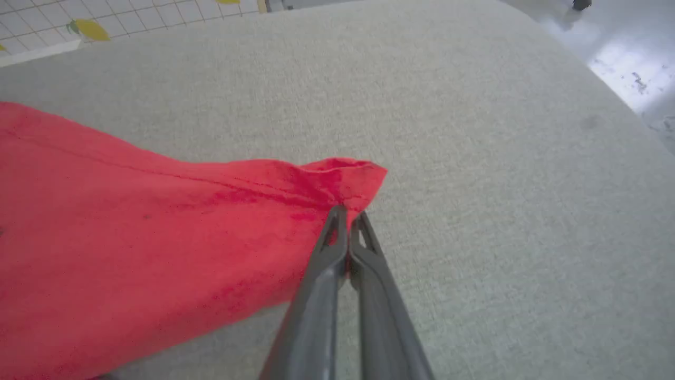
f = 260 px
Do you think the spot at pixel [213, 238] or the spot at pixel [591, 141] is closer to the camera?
The spot at pixel [213, 238].
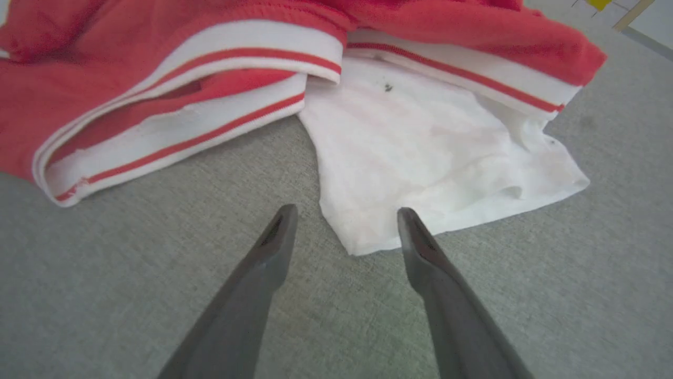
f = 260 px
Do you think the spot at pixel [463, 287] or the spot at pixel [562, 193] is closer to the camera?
The spot at pixel [463, 287].
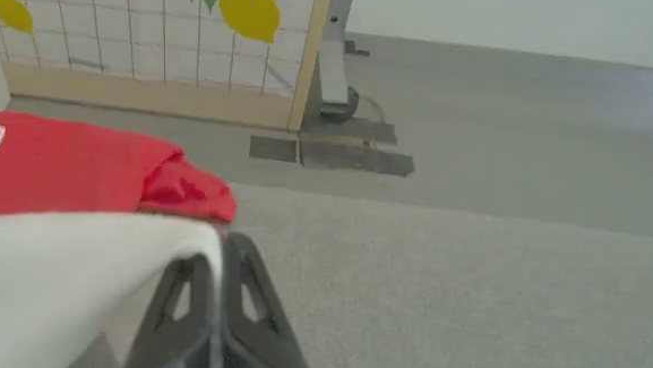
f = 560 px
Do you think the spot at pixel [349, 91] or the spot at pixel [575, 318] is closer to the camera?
The spot at pixel [575, 318].
